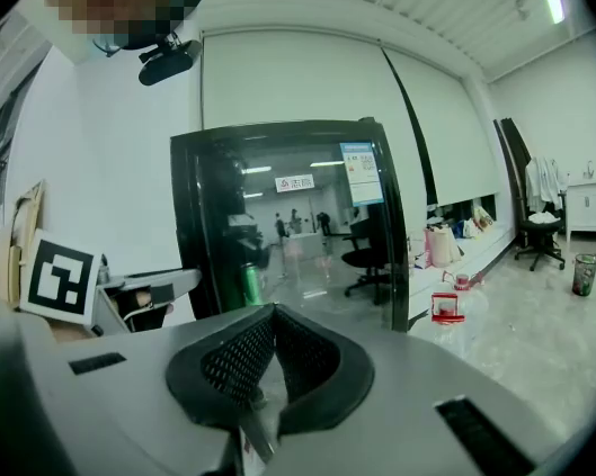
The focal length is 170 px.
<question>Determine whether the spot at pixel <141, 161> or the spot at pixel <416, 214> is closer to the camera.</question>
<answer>The spot at pixel <141, 161></answer>
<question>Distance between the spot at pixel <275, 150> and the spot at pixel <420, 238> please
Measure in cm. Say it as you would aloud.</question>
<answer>One hundred thirty-four centimetres</answer>
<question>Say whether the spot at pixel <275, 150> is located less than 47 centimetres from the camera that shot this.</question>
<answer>Yes</answer>
